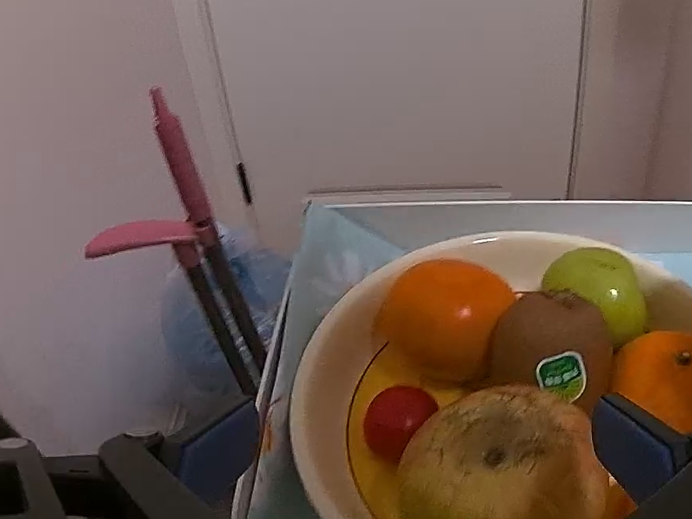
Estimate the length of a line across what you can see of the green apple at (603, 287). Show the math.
True size: about 5.0 cm
Edge pixels: (562, 255), (647, 323)
Size in pixels = sqrt((647 - 562)^2 + (323 - 255)^2) = 109 px
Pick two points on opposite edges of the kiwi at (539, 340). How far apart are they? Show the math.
True size: about 4.8 cm
Edge pixels: (495, 328), (611, 360)
Size in pixels = sqrt((611 - 495)^2 + (360 - 328)^2) = 120 px
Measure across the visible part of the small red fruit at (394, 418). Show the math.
True size: about 3.1 cm
Edge pixels: (370, 449), (418, 388)
Size in pixels = sqrt((418 - 370)^2 + (449 - 388)^2) = 78 px
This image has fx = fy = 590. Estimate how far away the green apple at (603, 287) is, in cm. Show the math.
Depth = focal length * true size / size in pixels = 590 * 5.0 / 109 = 27.1 cm
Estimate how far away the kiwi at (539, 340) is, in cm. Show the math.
Depth = focal length * true size / size in pixels = 590 * 4.8 / 120 = 23.6 cm
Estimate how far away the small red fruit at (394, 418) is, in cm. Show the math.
Depth = focal length * true size / size in pixels = 590 * 3.1 / 78 = 23.4 cm
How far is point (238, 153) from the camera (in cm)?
129.1
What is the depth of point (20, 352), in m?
0.63
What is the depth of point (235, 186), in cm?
134.0
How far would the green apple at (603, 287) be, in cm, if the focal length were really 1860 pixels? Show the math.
Depth = focal length * true size / size in pixels = 1860 * 5.0 / 109 = 85.3 cm
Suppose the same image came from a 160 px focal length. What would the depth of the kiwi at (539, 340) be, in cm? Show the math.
Depth = focal length * true size / size in pixels = 160 * 4.8 / 120 = 6.4 cm
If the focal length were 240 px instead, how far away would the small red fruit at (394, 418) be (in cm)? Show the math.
Depth = focal length * true size / size in pixels = 240 * 3.1 / 78 = 9.5 cm
